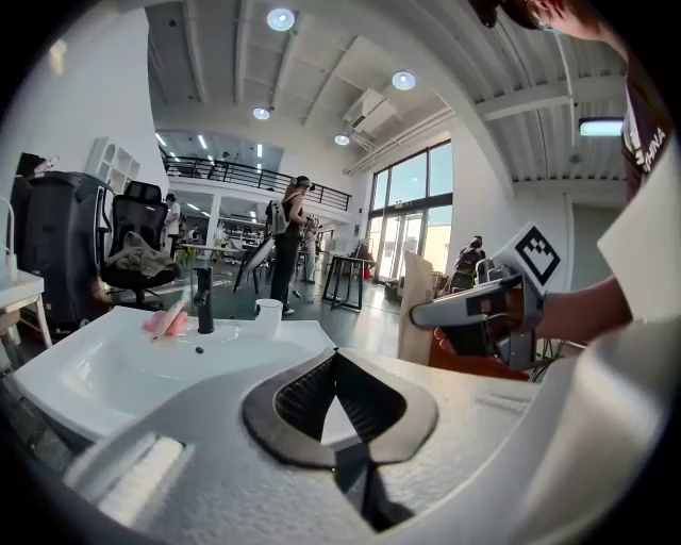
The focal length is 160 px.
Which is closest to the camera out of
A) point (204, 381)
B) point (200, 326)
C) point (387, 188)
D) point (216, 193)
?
point (204, 381)

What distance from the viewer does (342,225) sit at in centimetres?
717.4

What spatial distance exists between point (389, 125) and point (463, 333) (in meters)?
6.859

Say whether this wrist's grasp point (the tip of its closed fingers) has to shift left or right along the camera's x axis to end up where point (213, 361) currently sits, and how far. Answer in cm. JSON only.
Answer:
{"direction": "left", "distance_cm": 27.0}

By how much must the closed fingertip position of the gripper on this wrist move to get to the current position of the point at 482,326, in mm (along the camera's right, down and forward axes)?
(157, 10, 34)

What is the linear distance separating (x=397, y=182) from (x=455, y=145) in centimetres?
232.8

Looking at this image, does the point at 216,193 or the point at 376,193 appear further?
the point at 376,193

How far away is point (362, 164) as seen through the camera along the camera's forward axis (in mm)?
5730

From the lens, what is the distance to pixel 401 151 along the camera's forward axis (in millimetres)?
4387

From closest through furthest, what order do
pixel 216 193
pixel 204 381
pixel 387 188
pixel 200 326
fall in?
pixel 204 381 < pixel 200 326 < pixel 216 193 < pixel 387 188

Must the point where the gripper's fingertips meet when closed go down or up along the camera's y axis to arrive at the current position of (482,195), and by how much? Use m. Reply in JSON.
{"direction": "up", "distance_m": 1.551}

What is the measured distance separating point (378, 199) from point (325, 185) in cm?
228.5

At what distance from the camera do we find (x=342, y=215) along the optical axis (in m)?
6.632

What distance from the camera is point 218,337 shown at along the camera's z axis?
33.7cm

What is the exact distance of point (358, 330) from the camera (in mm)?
1642

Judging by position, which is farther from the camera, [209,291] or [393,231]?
[393,231]

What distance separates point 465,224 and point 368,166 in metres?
4.703

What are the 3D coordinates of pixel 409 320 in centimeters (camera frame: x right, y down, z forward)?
(8.4, 6.0, 18.1)

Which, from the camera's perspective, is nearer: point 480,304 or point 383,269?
point 480,304

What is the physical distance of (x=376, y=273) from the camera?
5.475 meters

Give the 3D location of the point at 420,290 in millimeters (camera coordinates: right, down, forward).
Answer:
(103, 24, 190)

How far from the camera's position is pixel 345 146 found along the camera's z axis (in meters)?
6.054

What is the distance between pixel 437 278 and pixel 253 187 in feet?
19.507

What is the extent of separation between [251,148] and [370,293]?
7295mm

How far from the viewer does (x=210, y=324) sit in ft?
1.144

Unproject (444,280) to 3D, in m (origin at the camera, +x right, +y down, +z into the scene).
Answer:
(2.093, 0.187, 2.880)

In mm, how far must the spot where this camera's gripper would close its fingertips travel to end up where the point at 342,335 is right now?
1480
